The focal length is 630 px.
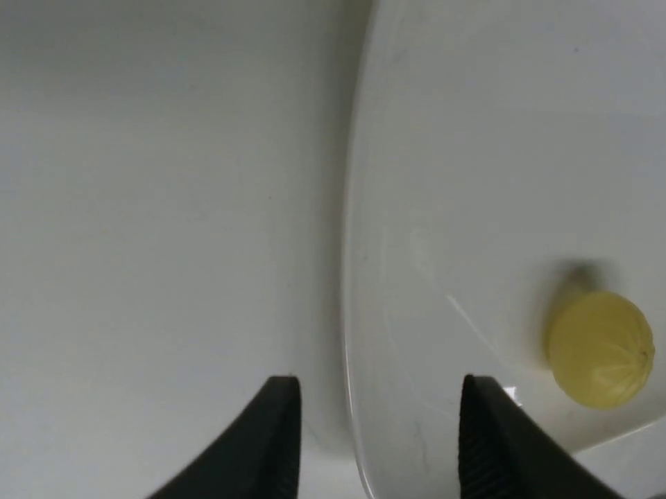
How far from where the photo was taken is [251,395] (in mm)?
223

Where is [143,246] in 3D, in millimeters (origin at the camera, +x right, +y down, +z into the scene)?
(-58, -1, 194)

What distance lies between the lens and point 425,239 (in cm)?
24.9

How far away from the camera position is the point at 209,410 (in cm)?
21.5

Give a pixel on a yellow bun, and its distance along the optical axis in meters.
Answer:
[601,349], 0.276 meters

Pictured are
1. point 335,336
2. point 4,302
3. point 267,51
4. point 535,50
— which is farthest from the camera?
point 535,50

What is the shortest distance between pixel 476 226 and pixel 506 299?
4.1 centimetres

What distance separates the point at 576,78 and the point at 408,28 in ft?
0.313

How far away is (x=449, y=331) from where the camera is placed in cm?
26.5

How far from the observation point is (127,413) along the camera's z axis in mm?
201

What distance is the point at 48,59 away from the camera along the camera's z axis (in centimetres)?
17.2

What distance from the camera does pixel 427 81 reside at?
23.4 centimetres

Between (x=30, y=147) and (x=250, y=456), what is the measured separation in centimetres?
12.6

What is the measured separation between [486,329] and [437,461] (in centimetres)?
6.3

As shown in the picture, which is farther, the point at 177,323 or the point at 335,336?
the point at 335,336

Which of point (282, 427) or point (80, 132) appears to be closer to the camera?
point (282, 427)

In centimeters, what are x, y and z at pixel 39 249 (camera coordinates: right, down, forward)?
(-8.2, 0.0, 17.9)

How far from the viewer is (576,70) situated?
0.274 m
